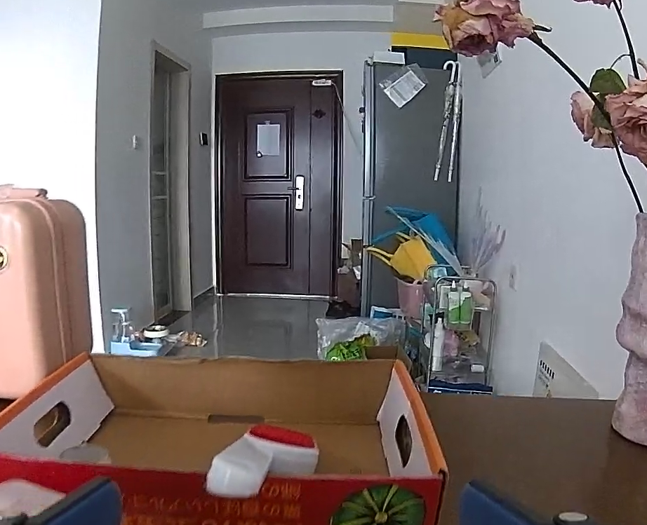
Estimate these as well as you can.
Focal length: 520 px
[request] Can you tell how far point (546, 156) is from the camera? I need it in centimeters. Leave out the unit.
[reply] 152.5
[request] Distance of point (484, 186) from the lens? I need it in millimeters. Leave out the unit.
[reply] 2370
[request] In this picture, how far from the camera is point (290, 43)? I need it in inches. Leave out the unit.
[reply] 181.7
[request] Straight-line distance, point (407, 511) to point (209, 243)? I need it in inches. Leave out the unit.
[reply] 182.7
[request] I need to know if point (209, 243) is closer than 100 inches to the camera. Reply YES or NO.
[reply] NO
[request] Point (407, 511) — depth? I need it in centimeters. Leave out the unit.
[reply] 29.1
